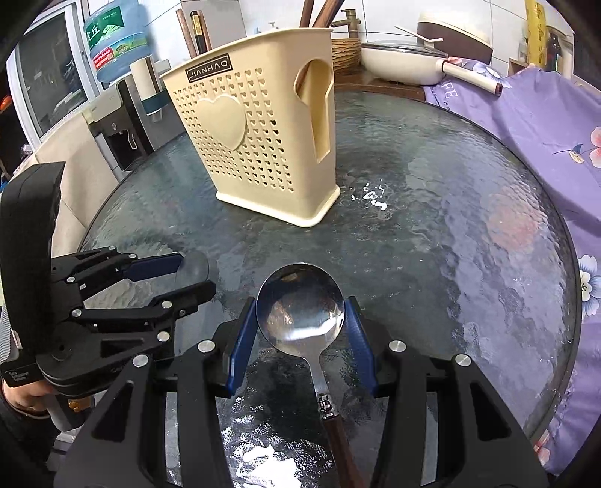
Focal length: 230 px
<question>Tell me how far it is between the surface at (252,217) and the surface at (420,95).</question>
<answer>60.0 cm</answer>
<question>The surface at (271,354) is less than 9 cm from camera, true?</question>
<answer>No</answer>
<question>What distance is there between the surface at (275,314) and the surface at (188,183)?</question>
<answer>27.0 cm</answer>
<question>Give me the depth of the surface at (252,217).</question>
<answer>22.4 cm</answer>
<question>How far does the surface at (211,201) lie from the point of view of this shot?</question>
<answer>25.8 cm</answer>
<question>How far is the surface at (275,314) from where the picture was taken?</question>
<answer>11.6 cm</answer>
